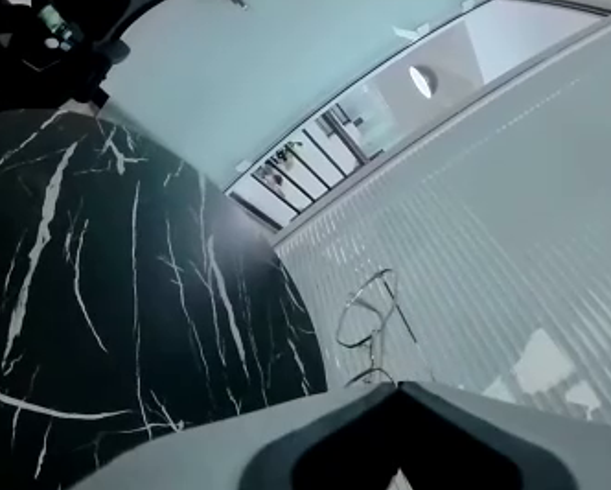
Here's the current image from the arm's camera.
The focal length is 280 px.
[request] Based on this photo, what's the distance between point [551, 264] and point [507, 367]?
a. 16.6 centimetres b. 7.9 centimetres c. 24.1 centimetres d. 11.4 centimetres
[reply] c. 24.1 centimetres
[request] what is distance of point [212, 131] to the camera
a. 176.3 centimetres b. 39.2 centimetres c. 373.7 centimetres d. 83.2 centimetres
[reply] a. 176.3 centimetres
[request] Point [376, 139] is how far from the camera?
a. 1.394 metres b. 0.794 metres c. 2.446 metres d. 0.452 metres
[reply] c. 2.446 metres
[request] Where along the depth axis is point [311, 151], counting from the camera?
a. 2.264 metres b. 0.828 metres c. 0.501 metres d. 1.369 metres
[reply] a. 2.264 metres
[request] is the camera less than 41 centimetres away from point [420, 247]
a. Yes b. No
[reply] b. No
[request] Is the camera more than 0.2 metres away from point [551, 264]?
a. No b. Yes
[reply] b. Yes
